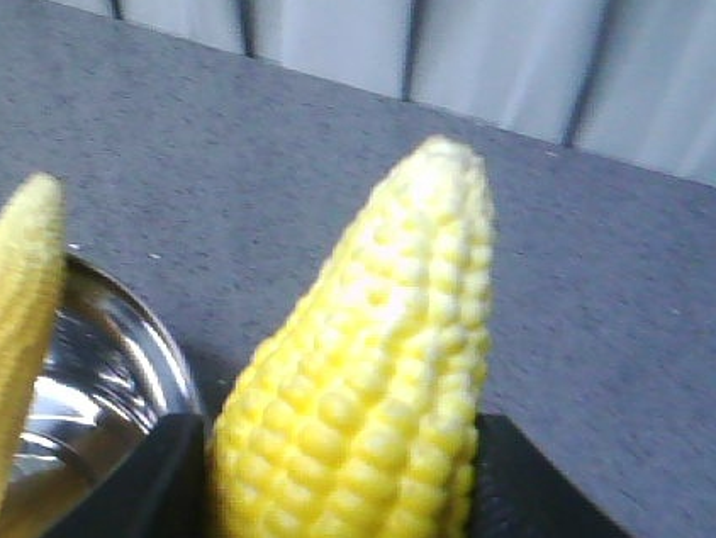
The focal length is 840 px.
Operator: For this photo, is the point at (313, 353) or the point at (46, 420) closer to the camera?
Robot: the point at (313, 353)
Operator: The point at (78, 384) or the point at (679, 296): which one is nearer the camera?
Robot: the point at (78, 384)
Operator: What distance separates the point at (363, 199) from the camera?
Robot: 22.5 inches
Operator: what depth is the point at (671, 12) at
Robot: 19.9 inches
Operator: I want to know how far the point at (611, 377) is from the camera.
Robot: 18.8 inches
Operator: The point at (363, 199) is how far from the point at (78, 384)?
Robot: 9.3 inches
